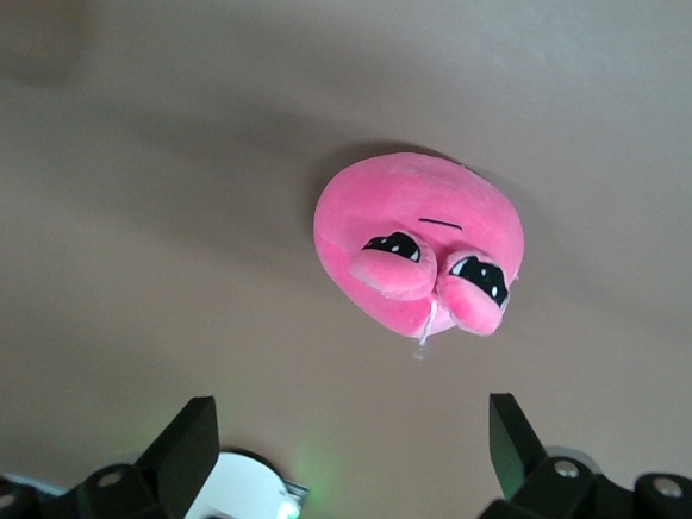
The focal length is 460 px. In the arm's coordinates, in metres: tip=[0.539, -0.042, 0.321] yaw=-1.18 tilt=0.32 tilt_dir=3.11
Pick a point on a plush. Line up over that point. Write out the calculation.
Plush: pixel (419, 239)
Spot straight below the gripper: (402, 209)
Gap right in the image ≈ 0.015 m
Gap up in the image ≈ -0.015 m
Image right, in the arm's axes = (cos(yaw), sin(yaw)) = (cos(-1.18), sin(-1.18)) = (0.381, -0.925)
Image up, in the arm's axes = (-sin(yaw), cos(yaw)) = (0.925, 0.381)
Move = gap right · image right + gap up · image up = 0.015 · (0.381, -0.925) + (-0.015) · (0.925, 0.381) = (-0.008, -0.020) m
New position = tip + move = (0.539, -0.042) + (-0.008, -0.020) = (0.531, -0.062) m
Length of the move = √((-0.008)² + (-0.020)²) = 0.022 m
Lined up before moving (within 0.02 m)? 0.022 ≥ 0.02, so no
